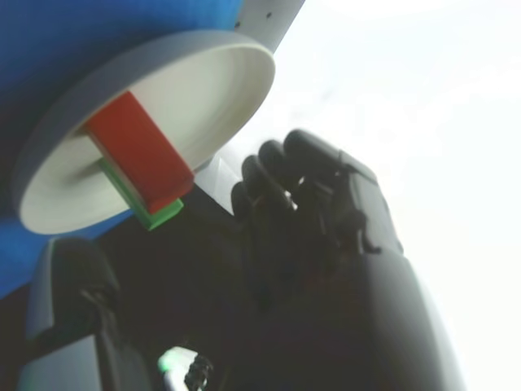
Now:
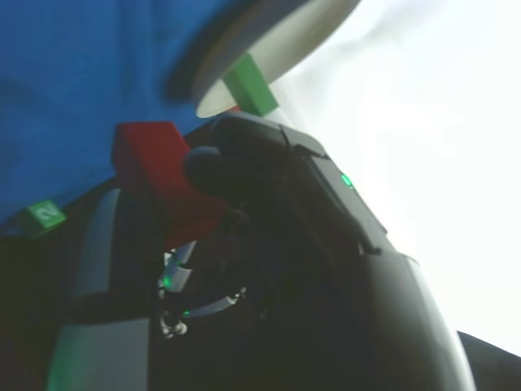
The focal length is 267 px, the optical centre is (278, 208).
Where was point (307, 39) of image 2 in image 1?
[223, 125]
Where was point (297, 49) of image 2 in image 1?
[215, 136]
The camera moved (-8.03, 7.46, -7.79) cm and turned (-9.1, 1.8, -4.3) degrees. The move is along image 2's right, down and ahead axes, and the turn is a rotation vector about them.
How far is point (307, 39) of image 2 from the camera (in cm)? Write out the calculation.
Match in image 1: (223, 125)
Lens distortion: small
With the camera's turn undone = (223, 125) rotated by (9.1, -1.8, 4.3) degrees = (219, 70)
Parallax in x = 219 - 307 = -88 px
Pixels from centre = 219 - 278 = -59 px
Depth = (focal length * move right - pixels from centre * move ahead) / parallax = (267 * (-8.03) - (-59) * (-7.79)) / (-88) = (-2144.01 - 459.61) / (-88) = -2603.62 / (-88) = 29.6 cm
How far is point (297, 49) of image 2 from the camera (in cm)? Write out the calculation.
Match in image 1: (215, 136)
Lens distortion: small
With the camera's turn undone = (215, 136) rotated by (9.1, -1.8, 4.3) degrees = (210, 82)
Parallax in x = 210 - 297 = -87 px
Pixels from centre = 210 - 278 = -68 px
Depth = (focal length * move right - pixels from centre * move ahead) / parallax = (267 * (-8.03) - (-68) * (-7.79)) / (-87) = (-2144.01 - 529.72) / (-87) = -2673.73 / (-87) = 30.7 cm
